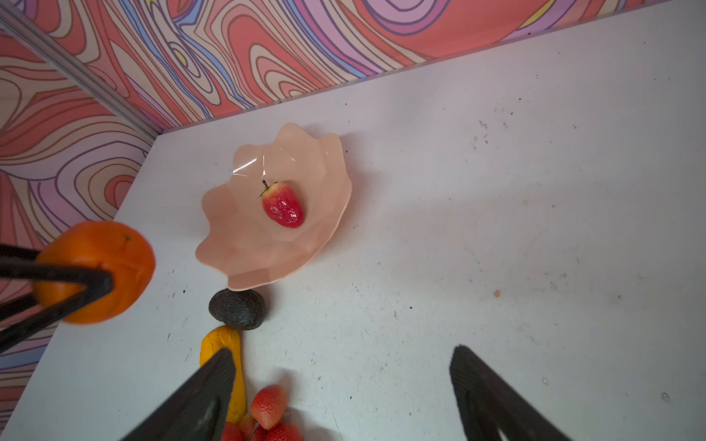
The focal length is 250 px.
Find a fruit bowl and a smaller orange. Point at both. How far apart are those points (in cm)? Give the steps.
Fruit bowl: at (256, 250), depth ≈ 38.5 cm
Smaller orange: at (104, 245), depth ≈ 20.5 cm
Offset in the image plane ≈ 6.9 cm
Depth offset = 38.5 - 20.5 = 18.0 cm
Straight-line distance = √(offset in the image plane² + depth offset²) = √(6.9² + 18.0²) = 19.3 cm
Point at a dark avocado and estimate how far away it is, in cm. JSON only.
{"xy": [236, 308], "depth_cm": 31.5}
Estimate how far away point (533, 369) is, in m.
0.229
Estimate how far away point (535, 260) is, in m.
0.265
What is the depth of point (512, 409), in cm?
6.3
